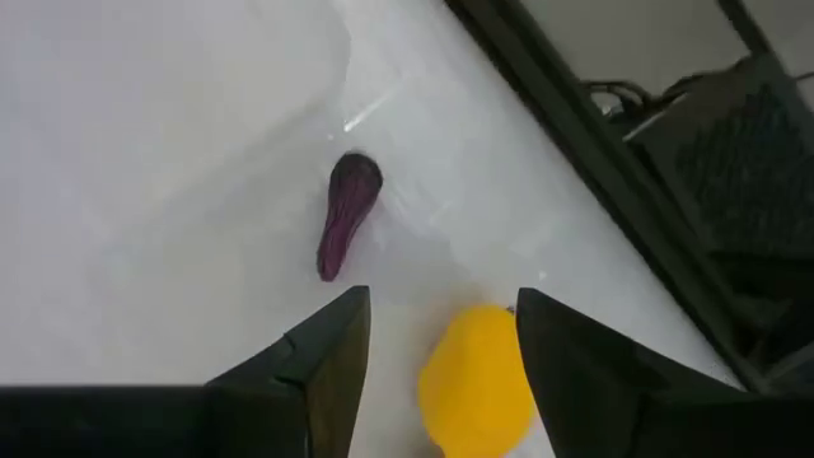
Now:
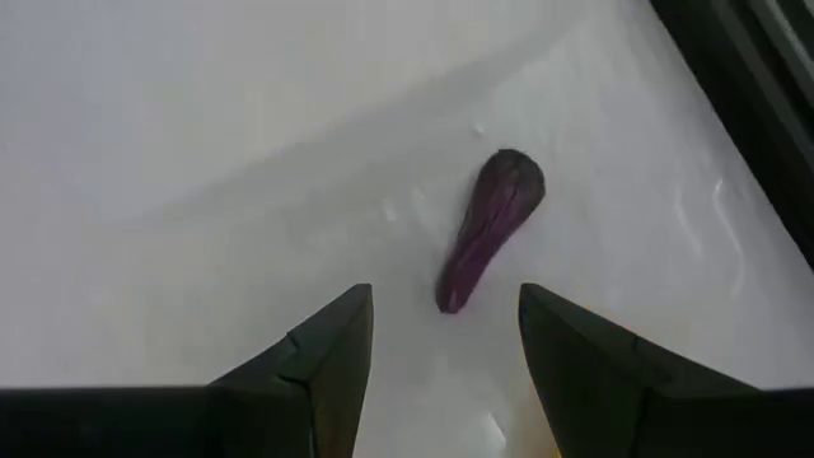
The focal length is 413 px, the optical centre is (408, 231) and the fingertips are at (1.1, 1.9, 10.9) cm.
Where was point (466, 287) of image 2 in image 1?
[337, 260]
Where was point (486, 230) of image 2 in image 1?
[343, 217]
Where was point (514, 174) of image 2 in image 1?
[356, 174]
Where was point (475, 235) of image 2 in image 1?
[334, 222]
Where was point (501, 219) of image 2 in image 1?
[353, 207]
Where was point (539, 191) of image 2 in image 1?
[380, 180]
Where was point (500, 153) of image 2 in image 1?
[345, 157]
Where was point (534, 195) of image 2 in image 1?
[376, 184]
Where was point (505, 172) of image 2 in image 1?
[348, 173]
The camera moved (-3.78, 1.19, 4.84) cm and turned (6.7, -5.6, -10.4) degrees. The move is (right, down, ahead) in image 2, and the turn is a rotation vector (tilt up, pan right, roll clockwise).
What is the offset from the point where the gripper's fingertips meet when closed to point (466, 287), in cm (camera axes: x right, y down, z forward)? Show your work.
Match in image 1: (337, 260)
Lens distortion: small
Without the rotation = (337, 260) rotated by (-6.7, 5.6, 10.4) degrees = (369, 298)
Disparity in x = 369 - 466 = -97 px
Pixels from centre = 369 - 408 = -39 px
Depth = (focal length · move right - pixels from centre · move ahead) / disparity = (413 · (-3.78) - (-39) · 4.84) / (-97) = (-1561.14 - (-188.76)) / (-97) = -1372.38 / (-97) = 14.1 cm
Right of the camera = (x - centre x) · depth / focal length = (466 - 408) · 14.1 / 413 = 2.0 cm
Down from the camera = (y - centre y) · depth / focal length = (287 - 231) · 14.1 / 413 = 1.9 cm
Offset = (right, down, depth) - fingertips = (2.0, 1.9, 14.1) - (1.1, 1.9, 10.9) = (0.9, 0.0, 3.2) cm
Would the fingertips close on that exact spot? no
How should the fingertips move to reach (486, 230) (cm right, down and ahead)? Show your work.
Match in image 1: (343, 217)
Lens distortion: small
Without the rotation = (343, 217) rotated by (-6.7, 5.6, 10.4) degrees = (383, 257)
Disparity in x = 383 - 486 = -103 px
Pixels from centre = 383 - 408 = -25 px
Depth = (focal length · move right - pixels from centre · move ahead) / disparity = (413 · (-3.78) - (-25) · 4.84) / (-103) = (-1561.14 - (-121)) / (-103) = -1440.14 / (-103) = 14.0 cm
Right of the camera = (x - centre x) · depth / focal length = (486 - 408) · 14.0 / 413 = 2.6 cm
Down from the camera = (y - centre y) · depth / focal length = (230 - 231) · 14.0 / 413 = 0.0 cm
Offset = (right, down, depth) - fingertips = (2.6, 0.0, 14.0) - (1.1, 1.9, 10.9) = (1.5, -1.9, 3.1) cm
Would the fingertips close on that exact spot? no
